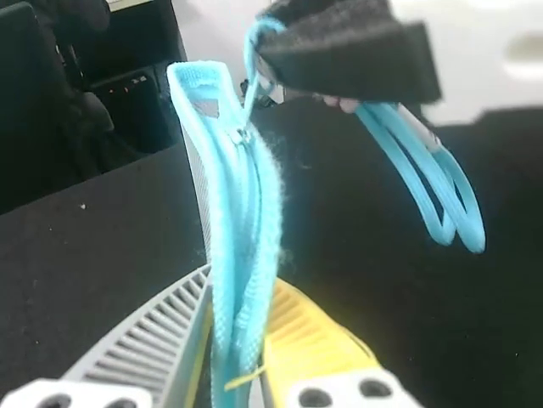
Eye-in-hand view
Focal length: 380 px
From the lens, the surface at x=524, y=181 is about 39.0 cm away.
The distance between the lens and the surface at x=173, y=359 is 8.6 cm.
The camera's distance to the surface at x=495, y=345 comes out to 27.8 cm.
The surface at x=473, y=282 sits 32.1 cm from the camera.
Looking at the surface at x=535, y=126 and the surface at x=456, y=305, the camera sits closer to the surface at x=456, y=305.
